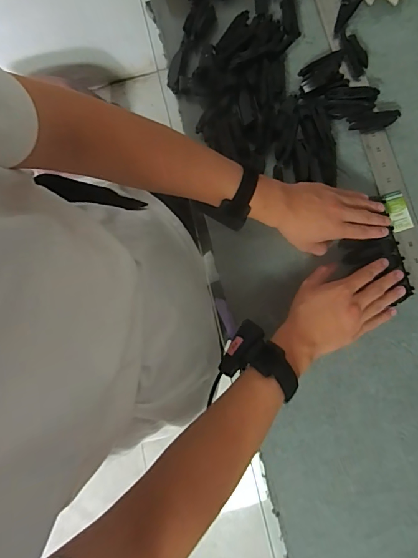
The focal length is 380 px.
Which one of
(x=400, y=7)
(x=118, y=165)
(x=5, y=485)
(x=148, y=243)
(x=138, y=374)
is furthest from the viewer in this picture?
(x=400, y=7)

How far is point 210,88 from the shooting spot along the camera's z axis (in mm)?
557

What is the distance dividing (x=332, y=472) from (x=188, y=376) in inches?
9.78

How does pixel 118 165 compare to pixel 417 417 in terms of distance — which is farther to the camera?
pixel 417 417

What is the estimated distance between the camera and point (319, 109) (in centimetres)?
53.6

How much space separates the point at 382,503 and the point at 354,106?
563 millimetres

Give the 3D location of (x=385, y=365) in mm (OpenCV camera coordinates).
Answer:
(257, 118, 543)

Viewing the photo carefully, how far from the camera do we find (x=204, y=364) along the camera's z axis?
0.538 meters

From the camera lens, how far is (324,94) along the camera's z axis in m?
0.543

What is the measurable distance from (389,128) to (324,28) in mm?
208

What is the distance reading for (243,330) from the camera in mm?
519

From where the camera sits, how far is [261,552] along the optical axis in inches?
58.90

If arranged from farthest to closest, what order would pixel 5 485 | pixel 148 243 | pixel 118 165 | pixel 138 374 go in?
1. pixel 148 243
2. pixel 138 374
3. pixel 118 165
4. pixel 5 485

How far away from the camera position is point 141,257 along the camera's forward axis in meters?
0.446

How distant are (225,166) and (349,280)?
0.224 m

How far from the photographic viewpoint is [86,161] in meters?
0.362

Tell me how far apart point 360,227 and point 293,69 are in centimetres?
29.0

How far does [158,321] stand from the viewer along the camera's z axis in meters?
0.440

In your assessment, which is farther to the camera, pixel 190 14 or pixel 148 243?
pixel 190 14

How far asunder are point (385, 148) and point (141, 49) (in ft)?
4.205

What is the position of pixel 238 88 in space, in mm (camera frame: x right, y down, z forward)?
(48, -307, 567)

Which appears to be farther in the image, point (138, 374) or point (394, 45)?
point (394, 45)

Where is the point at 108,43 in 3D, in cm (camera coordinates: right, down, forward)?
(-37.7, -90.2, 139.6)
